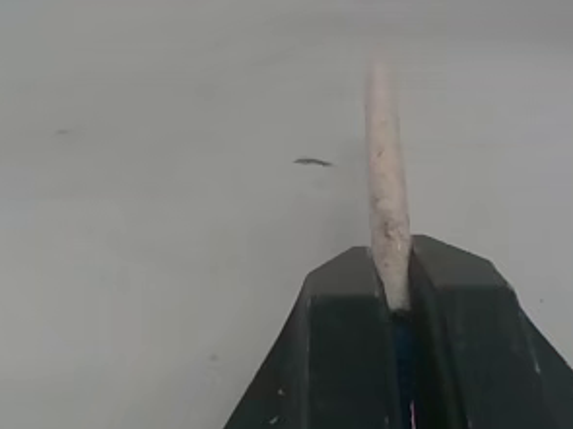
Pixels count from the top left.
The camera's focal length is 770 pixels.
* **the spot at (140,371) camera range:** 11.3 cm
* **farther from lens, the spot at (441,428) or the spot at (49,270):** the spot at (49,270)
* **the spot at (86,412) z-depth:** 11.0 cm
